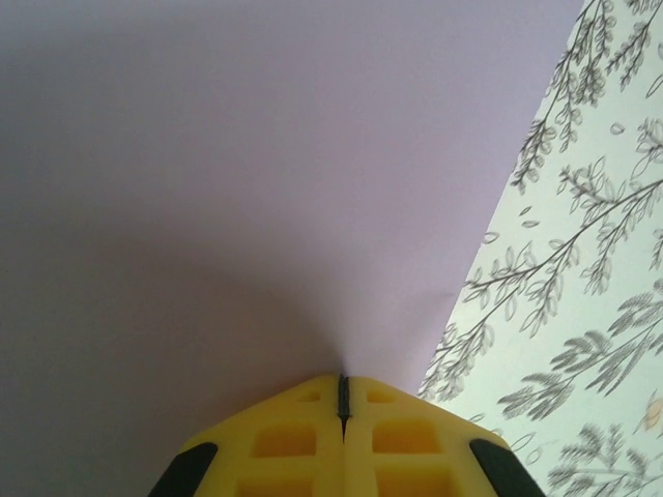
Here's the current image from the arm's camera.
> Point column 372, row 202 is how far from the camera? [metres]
0.085
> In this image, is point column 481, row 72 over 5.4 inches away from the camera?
no
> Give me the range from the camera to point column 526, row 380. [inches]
4.9
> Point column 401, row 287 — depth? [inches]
3.7
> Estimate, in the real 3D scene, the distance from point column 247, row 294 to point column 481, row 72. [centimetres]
6.8
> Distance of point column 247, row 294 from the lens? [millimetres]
79
